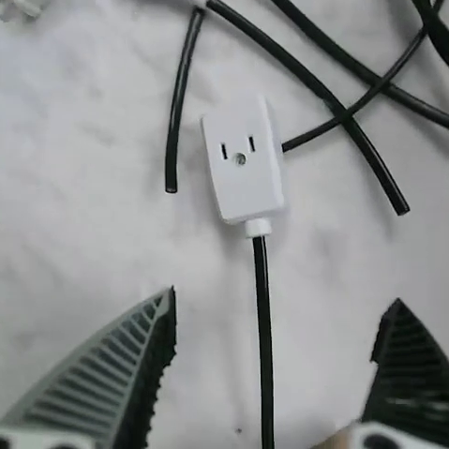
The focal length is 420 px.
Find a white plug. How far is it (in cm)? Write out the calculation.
Pixel: (243, 143)
Edges: (236, 102), (259, 235)
Size in the image = √((259 − 236)² + (235 − 102)²) = 135 px
Physical size ≈ 5.7 cm
Depth = focal length × physical size / size in the image = 420 × 5.7 / 135 = 17.7 cm
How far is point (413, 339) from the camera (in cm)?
9.9
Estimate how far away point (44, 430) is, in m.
0.077
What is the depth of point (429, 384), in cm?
8.7
